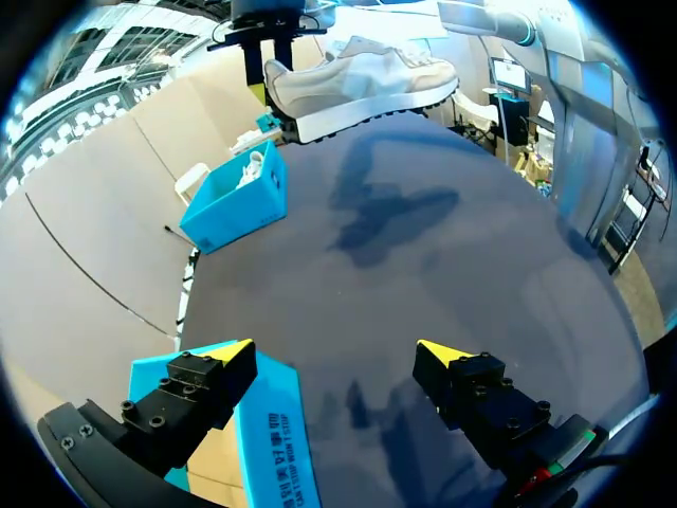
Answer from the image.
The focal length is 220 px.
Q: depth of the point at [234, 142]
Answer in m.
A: The camera is 2.274 m from the point at [234, 142].
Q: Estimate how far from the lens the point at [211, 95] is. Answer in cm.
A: Roughly 177.1 cm from the viewpoint.
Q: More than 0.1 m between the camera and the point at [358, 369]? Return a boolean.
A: true
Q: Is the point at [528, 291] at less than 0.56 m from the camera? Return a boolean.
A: true
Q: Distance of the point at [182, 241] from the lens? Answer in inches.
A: 76.8 in.
